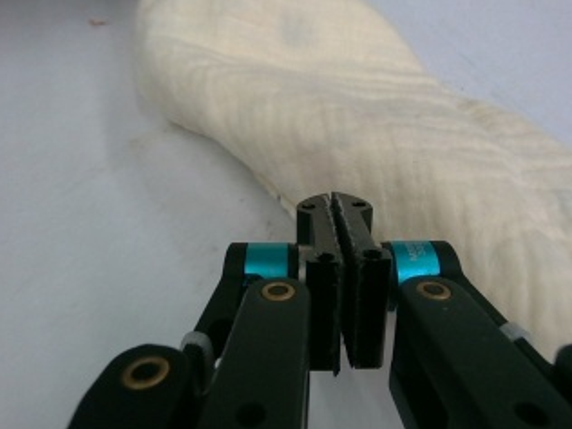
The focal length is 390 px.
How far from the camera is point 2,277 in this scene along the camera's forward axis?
146mm

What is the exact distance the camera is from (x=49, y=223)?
0.16 meters

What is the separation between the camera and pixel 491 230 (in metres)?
0.12

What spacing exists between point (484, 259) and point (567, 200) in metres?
0.05

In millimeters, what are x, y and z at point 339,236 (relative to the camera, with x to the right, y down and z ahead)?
(13, 5, 96)

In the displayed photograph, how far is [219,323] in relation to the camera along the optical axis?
74mm

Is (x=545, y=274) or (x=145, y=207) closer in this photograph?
(x=545, y=274)

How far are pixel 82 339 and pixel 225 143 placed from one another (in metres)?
0.09

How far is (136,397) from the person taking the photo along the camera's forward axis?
0.169 ft

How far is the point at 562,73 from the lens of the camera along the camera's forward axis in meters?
0.19

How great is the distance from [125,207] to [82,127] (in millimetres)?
53

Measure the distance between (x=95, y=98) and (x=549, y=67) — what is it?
22.3 centimetres

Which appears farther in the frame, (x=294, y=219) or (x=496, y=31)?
(x=496, y=31)

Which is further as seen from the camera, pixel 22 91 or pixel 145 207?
pixel 22 91

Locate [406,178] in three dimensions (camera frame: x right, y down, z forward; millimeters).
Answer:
(39, -12, 128)

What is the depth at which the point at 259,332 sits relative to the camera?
0.06m

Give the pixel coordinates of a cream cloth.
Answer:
(411, 113)

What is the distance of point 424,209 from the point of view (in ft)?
0.41
